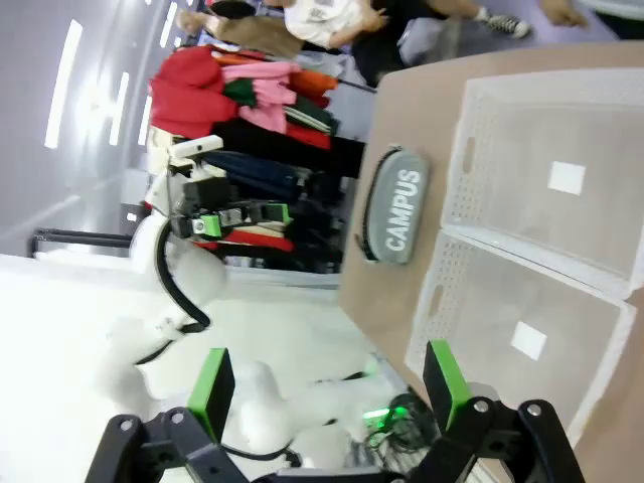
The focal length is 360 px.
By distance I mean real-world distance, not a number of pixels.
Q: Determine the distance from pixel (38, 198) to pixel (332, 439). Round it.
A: 101 in.
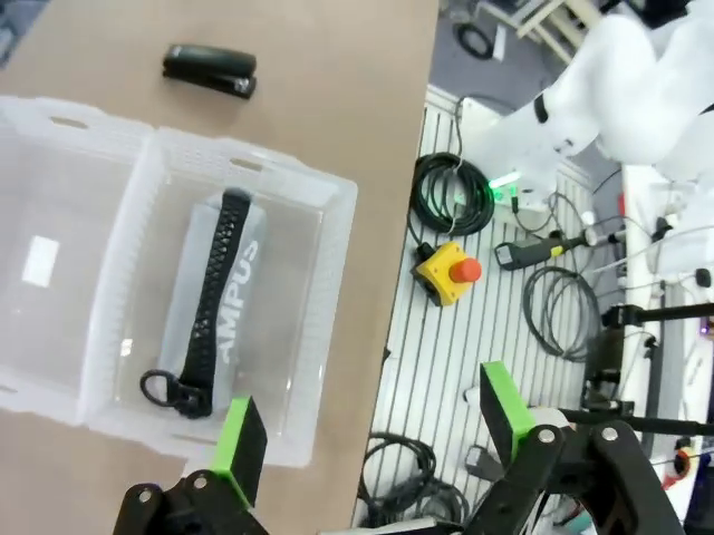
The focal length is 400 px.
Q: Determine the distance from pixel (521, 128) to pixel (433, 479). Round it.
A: 23 in.
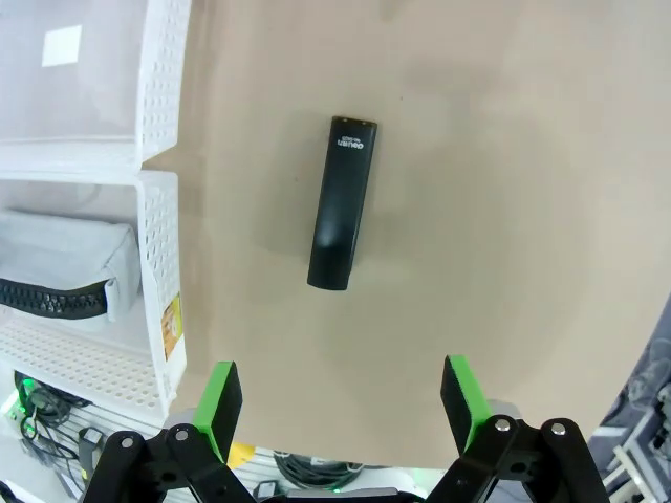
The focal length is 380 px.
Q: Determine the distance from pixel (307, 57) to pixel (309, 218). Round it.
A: 5 in.
